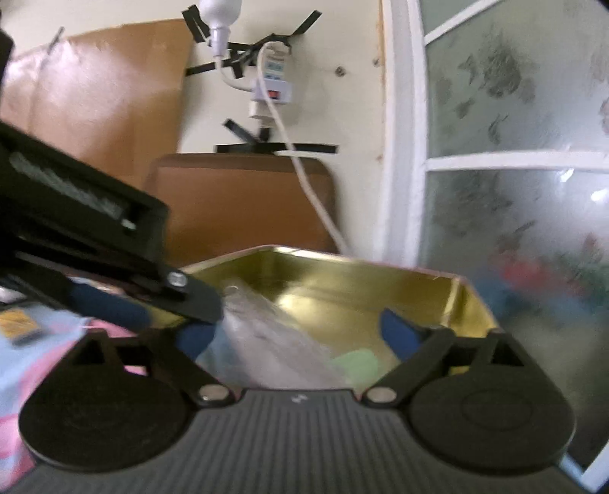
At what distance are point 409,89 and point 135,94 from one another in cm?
55.5

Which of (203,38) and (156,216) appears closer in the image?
(156,216)

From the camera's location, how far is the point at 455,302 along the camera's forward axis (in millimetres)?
339

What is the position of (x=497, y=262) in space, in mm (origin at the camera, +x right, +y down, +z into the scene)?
(281, 28, 324)

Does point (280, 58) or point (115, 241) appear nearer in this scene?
point (115, 241)

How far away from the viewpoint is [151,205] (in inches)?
2.64

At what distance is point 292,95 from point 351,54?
0.586 feet

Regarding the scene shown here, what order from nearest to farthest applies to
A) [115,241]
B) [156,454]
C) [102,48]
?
[156,454] < [115,241] < [102,48]

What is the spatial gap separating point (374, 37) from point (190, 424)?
2.392 ft

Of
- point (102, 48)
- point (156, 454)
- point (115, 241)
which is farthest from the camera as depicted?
point (102, 48)

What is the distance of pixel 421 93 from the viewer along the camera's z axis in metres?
0.477

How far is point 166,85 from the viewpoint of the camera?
43.6 cm

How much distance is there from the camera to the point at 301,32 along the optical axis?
48.5cm

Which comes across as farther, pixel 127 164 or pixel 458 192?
pixel 127 164

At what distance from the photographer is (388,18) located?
1.569ft

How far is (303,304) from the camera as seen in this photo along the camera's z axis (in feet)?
1.305

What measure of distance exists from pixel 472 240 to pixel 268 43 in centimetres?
47.4

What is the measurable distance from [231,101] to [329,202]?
0.907 ft

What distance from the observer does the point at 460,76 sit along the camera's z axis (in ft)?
1.200

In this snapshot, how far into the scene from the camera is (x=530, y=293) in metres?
0.262

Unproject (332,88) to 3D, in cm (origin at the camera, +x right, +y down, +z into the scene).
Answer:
(7.3, -32.1, 52.3)

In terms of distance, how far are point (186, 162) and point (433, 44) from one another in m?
0.544

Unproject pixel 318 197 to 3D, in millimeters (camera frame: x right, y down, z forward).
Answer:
(39, -85, 520)
